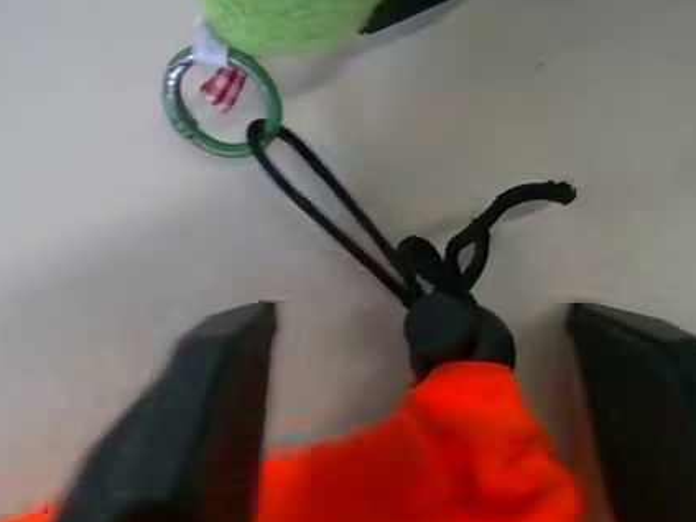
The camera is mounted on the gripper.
please estimate depth for the spot at pixel (607,27)
(Unit: inches)
4.4

How far are the spot at pixel (607,27) and the spot at pixel (535,264) from each other in inches?
1.8

How far from the camera would you say the spot at pixel (535,264) is in inches?
4.1

Which lies at the greater depth: the spot at pixel (374,259) or the spot at pixel (66,242)?
spot at pixel (66,242)

